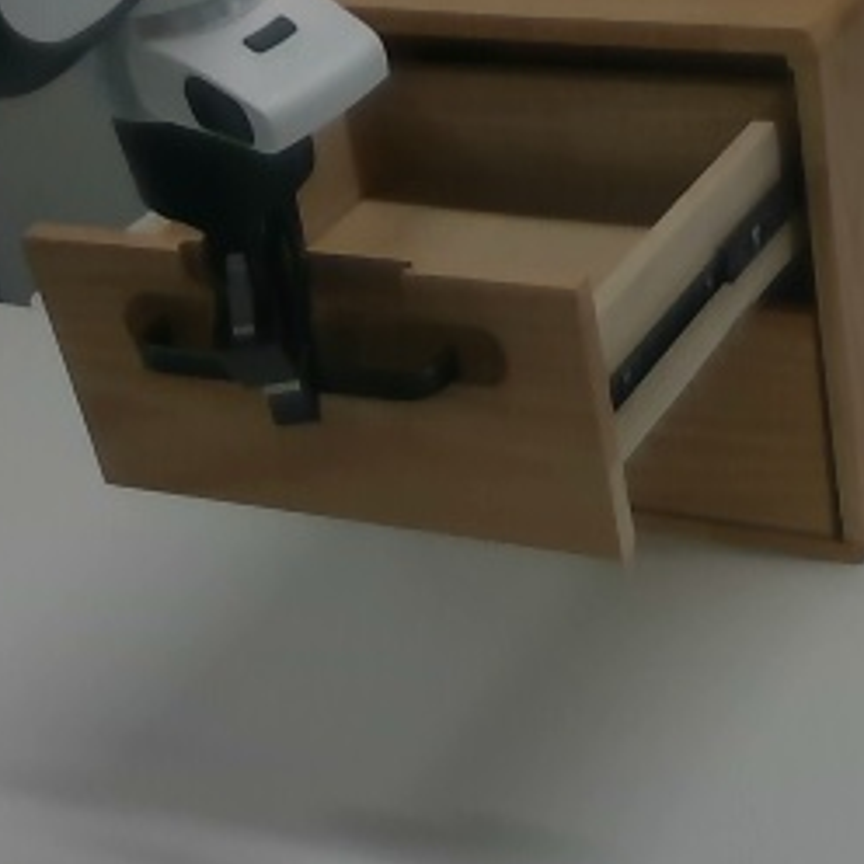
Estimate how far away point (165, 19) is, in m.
0.783
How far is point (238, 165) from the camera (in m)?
0.841
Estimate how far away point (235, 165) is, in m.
0.840
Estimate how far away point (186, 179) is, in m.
0.842
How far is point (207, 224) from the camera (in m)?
0.857
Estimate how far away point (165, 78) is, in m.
0.793
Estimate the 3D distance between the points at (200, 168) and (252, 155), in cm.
2.1
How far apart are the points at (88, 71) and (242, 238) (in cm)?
9.1
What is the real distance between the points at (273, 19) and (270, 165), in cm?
7.1
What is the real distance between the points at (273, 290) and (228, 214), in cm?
4.9
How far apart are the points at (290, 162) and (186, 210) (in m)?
0.046
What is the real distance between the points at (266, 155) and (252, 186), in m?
0.014
